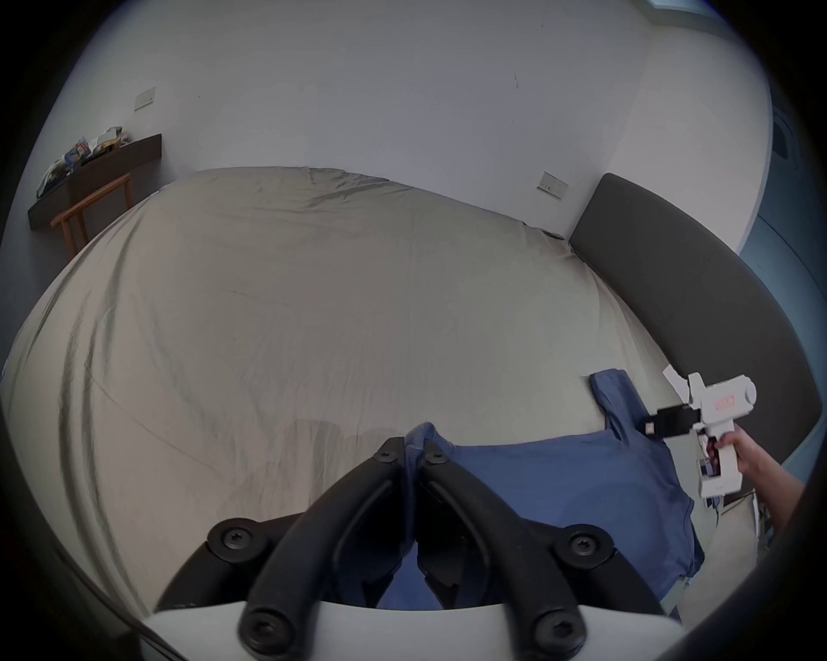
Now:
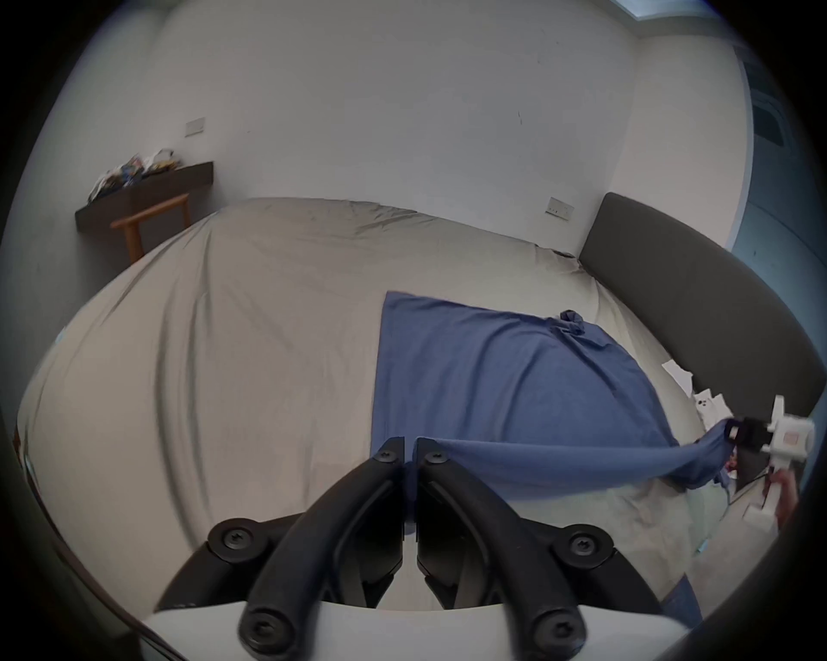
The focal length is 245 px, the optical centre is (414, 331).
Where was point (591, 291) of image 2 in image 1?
[589, 283]
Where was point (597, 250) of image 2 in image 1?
[591, 234]
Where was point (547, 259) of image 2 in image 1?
[539, 242]
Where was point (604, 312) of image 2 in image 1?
[605, 310]
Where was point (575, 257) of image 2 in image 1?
[566, 239]
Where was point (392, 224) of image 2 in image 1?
[356, 194]
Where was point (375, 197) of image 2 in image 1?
[340, 164]
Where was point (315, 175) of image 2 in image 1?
[271, 140]
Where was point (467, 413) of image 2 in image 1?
hidden
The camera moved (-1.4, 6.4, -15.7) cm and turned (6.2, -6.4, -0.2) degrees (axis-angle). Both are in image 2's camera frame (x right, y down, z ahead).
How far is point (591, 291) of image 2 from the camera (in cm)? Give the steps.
Match in image 1: (589, 283)
Lens distortion: too large to triangulate
Depth ≈ 87.4 cm
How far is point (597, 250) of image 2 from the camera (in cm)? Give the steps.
Match in image 1: (591, 234)
Lens distortion: too large to triangulate
Depth ≈ 107.9 cm
